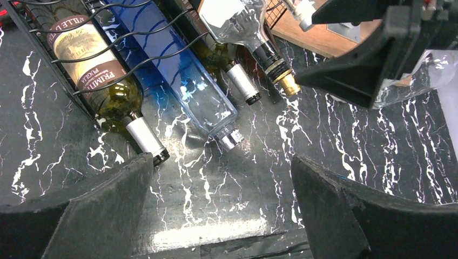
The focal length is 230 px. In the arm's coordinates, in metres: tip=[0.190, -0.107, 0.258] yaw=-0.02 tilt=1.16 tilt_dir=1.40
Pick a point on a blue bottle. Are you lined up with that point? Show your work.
Blue bottle: at (210, 110)
Going straight down, the gripper lands at: (173, 180)
Error right in the image ≈ 0.037 m
Error up in the image ≈ 0.093 m
Image right, in the arm's axes = (cos(yaw), sin(yaw)) = (cos(-0.02), sin(-0.02)) = (1.000, -0.020)
Image up, in the arm's axes = (-sin(yaw), cos(yaw)) = (0.020, 1.000)
Move = error right * image right + error up * image up = 0.037 * (1.000, -0.020) + 0.093 * (0.020, 1.000) = (0.039, 0.092) m
Target = tip + move = (0.190, -0.107) + (0.039, 0.092) = (0.229, -0.015) m
Distance to move = sqrt(0.039^2 + 0.092^2) = 0.100 m
Lined up (within 0.02 m)? 0.100 >= 0.02, so no
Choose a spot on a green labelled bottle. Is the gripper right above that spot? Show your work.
Green labelled bottle: at (115, 102)
Going straight down, the gripper lands at: (173, 180)
Error right in the image ≈ -0.090 m
Error up in the image ≈ 0.096 m
Image right, in the arm's axes = (cos(yaw), sin(yaw)) = (cos(-0.02), sin(-0.02)) = (1.000, -0.020)
Image up, in the arm's axes = (-sin(yaw), cos(yaw)) = (0.020, 1.000)
Move = error right * image right + error up * image up = -0.090 * (1.000, -0.020) + 0.096 * (0.020, 1.000) = (-0.088, 0.098) m
Target = tip + move = (0.190, -0.107) + (-0.088, 0.098) = (0.102, -0.009) m
Distance to move = sqrt((-0.088)^2 + 0.098^2) = 0.132 m
Lined up (within 0.02 m)? 0.132 >= 0.02, so no
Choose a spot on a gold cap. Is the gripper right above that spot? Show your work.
Gold cap: at (288, 88)
Going straight down, the gripper lands at: (173, 180)
Error right in the image ≈ 0.195 m
Error up in the image ≈ 0.166 m
Image right, in the arm's axes = (cos(yaw), sin(yaw)) = (cos(-0.02), sin(-0.02)) = (1.000, -0.020)
Image up, in the arm's axes = (-sin(yaw), cos(yaw)) = (0.020, 1.000)
Move = error right * image right + error up * image up = 0.195 * (1.000, -0.020) + 0.166 * (0.020, 1.000) = (0.198, 0.162) m
Target = tip + move = (0.190, -0.107) + (0.198, 0.162) = (0.388, 0.055) m
Distance to move = sqrt(0.198^2 + 0.162^2) = 0.256 m
Lined up (within 0.02 m)? 0.256 >= 0.02, so no
